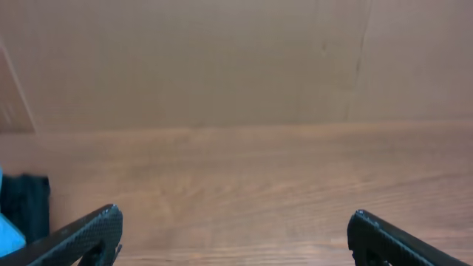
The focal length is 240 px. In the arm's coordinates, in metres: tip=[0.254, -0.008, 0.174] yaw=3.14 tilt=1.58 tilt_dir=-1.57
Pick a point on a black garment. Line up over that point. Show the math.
Black garment: pixel (25, 192)
Where the gripper would land: below the picture
Gap right in the picture ~ -0.270 m
Gap up in the picture ~ 0.171 m
Picture right, in the arm's axes = (cos(yaw), sin(yaw)) = (cos(3.14), sin(3.14)) = (-1.000, 0.002)
Picture up, in the arm's axes = (-sin(yaw), cos(yaw)) = (-0.002, -1.000)
Move = gap right * picture right + gap up * picture up = -0.270 * (-1.000, 0.002) + 0.171 * (-0.002, -1.000) = (0.270, -0.172) m
Goal = tip + move = (0.254, -0.008) + (0.270, -0.172) = (0.524, -0.180) m
Length of the move = sqrt(0.270**2 + (-0.172)**2) = 0.320 m
Lined up before moving (within 0.02 m)? 0.320 >= 0.02, so no
